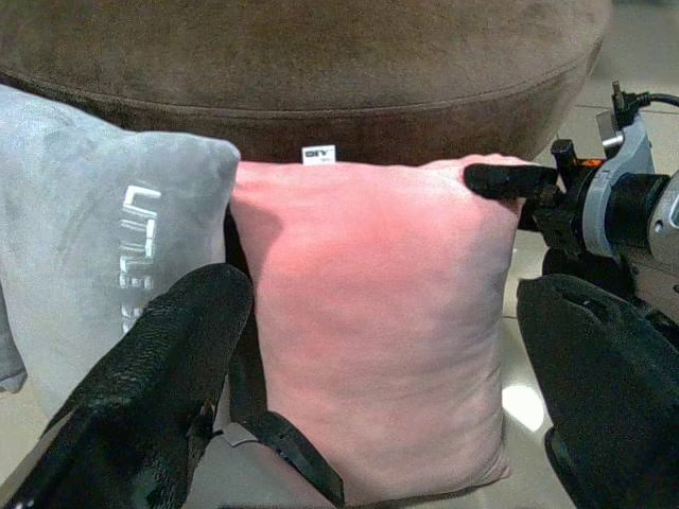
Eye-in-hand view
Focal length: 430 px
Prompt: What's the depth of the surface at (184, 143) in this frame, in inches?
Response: 11.5 in

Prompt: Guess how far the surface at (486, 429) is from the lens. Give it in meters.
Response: 0.449 m

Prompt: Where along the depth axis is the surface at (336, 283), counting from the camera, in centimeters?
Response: 35.1 cm

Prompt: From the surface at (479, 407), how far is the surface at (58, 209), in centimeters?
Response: 39.8 cm

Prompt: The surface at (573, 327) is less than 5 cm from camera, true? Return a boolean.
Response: False

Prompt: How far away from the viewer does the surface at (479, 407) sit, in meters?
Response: 0.426 m

